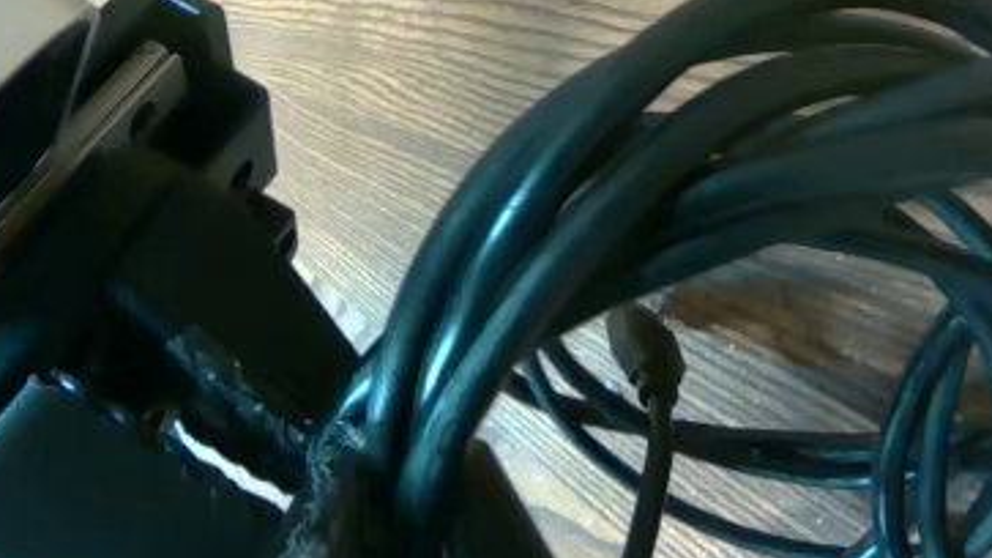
Moving straight along its axis, the tool tip reaches the level of the small connector at 640,337 after nine centimetres.
Horizontally, the small connector at 640,337 is offset from the gripper to the right.
